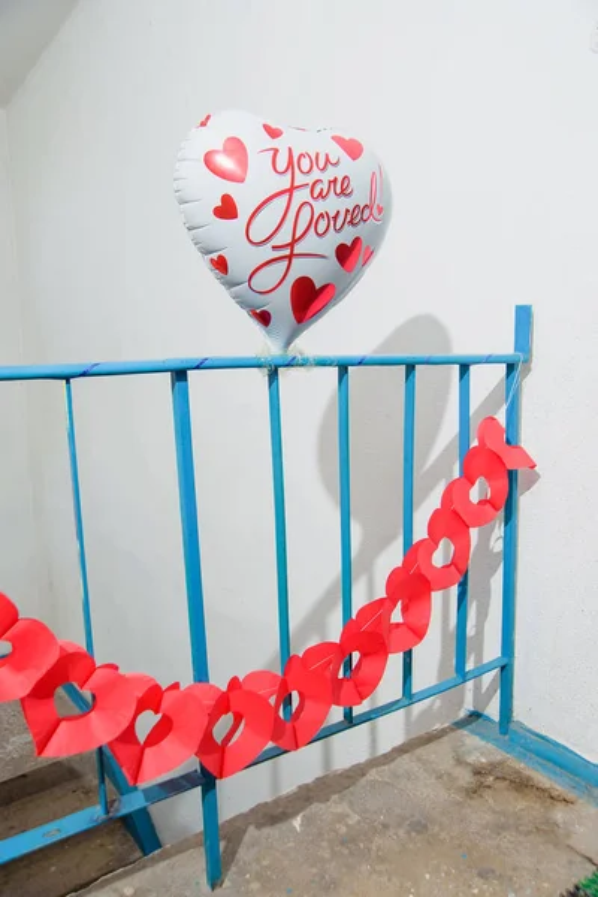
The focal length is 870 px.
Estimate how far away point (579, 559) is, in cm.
187.5
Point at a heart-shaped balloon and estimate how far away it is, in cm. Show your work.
Pixel: (283, 214)
Opposite edges: (208, 115), (343, 298)
Size in the image = √((343 - 208)² + (298 - 115)²) = 227 px
Actual size ≈ 41.3 cm
Distance = focal length × actual size / size in the image = 870 × 41.3 / 227 = 158.3 cm
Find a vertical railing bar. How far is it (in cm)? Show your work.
Pixel: (193, 600)
Opposite edges: (180, 371), (211, 887)
Size in the image = √((211 - 180)² + (887 - 371)²) = 517 px
Actual size ≈ 89.0 cm
Distance = focal length × actual size / size in the image = 870 × 89.0 / 517 = 149.8 cm
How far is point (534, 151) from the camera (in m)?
1.849
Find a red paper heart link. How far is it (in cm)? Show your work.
Pixel: (84, 724)
Opposite edges: (32, 736), (124, 676)
Size in the image = √((124 - 32)² + (736 - 676)²) = 110 px
Actual size ≈ 17.2 cm
Distance = focal length × actual size / size in the image = 870 × 17.2 / 110 = 136.0 cm
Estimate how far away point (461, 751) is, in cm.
198.5
